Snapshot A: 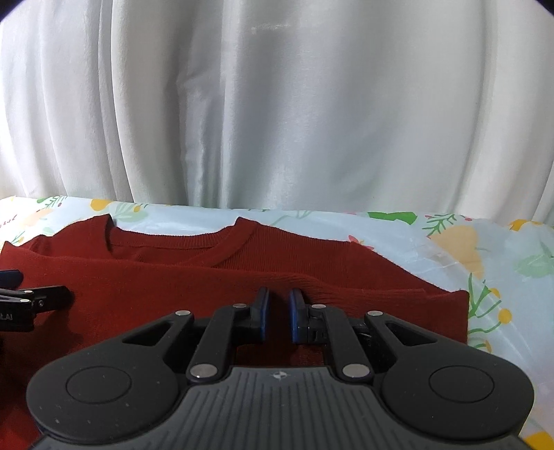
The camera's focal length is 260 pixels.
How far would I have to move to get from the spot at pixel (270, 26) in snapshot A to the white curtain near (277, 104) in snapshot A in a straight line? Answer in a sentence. The distance of the spot at pixel (270, 26) in snapshot A from the white curtain near (277, 104) in snapshot A is about 9.8 cm.
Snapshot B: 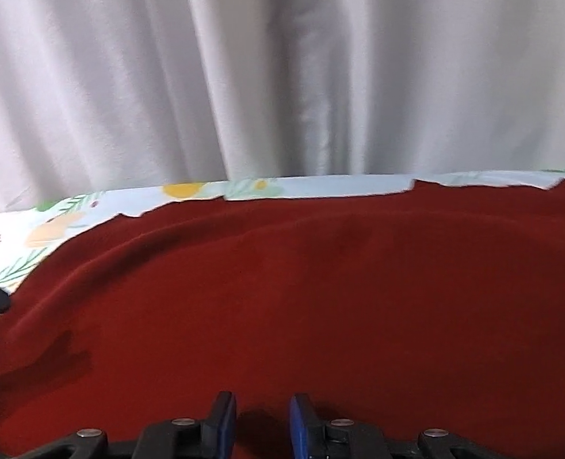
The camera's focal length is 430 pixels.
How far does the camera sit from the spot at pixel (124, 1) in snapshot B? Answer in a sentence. Along the camera's viewing axis, the spot at pixel (124, 1) in snapshot B is 38.0 cm out.
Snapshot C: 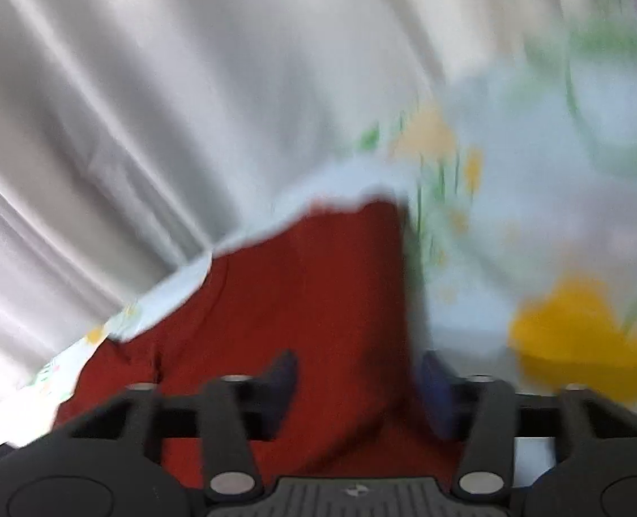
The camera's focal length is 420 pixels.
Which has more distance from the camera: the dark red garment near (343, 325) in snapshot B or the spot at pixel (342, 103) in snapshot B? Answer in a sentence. Of the spot at pixel (342, 103) in snapshot B and the dark red garment near (343, 325) in snapshot B, the one farther from the camera is the spot at pixel (342, 103) in snapshot B.
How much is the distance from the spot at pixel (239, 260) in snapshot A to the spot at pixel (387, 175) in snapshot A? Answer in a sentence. The 3D distance between the spot at pixel (239, 260) in snapshot A and the spot at pixel (387, 175) in snapshot A comes to 21.9 cm.
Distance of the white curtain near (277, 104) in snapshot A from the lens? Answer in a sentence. The scene depth at the white curtain near (277, 104) in snapshot A is 27.3 cm.
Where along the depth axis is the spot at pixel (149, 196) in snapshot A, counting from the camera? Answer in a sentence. Measured from the camera, the spot at pixel (149, 196) in snapshot A is 32.4 cm away.
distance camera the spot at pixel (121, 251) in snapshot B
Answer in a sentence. The distance between the camera and the spot at pixel (121, 251) in snapshot B comes out to 26.1 cm.
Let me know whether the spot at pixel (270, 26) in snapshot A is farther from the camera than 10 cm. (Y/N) Y
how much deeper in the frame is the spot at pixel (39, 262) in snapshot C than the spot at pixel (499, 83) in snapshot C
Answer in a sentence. Seen from the camera, the spot at pixel (39, 262) in snapshot C lies further off than the spot at pixel (499, 83) in snapshot C by about 18.2 cm.
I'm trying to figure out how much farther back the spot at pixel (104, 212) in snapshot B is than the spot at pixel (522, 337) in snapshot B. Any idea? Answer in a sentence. Taking the spot at pixel (522, 337) in snapshot B as the reference, the spot at pixel (104, 212) in snapshot B is farther away by 26.7 cm.
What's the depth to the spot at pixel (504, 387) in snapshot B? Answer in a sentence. The spot at pixel (504, 387) in snapshot B has a depth from the camera of 14.5 cm.
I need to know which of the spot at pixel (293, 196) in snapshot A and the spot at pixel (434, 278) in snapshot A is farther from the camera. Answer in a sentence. Given the spot at pixel (293, 196) in snapshot A and the spot at pixel (434, 278) in snapshot A, the farther one from the lens is the spot at pixel (293, 196) in snapshot A.
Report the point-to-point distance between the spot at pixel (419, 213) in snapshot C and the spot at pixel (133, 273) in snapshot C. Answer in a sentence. The spot at pixel (419, 213) in snapshot C and the spot at pixel (133, 273) in snapshot C sit about 37.4 cm from each other.
